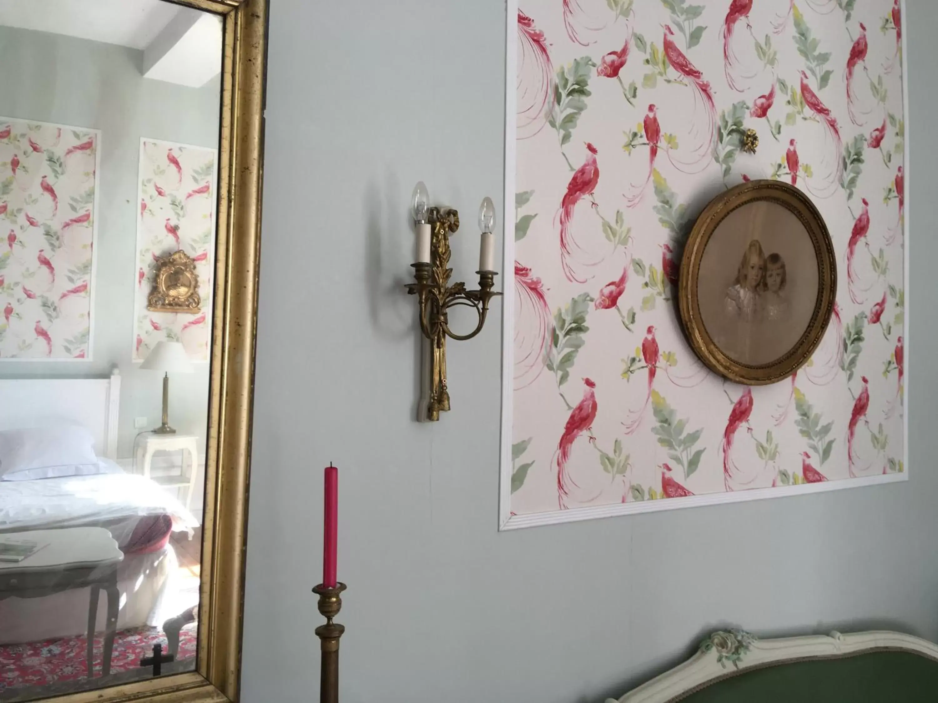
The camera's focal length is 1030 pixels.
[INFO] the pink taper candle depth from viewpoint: 1.7 m.
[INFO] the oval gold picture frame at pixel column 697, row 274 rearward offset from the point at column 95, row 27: 0.7 m.
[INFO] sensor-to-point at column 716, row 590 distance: 2.5 m.
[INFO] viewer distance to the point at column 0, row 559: 1.6 m.
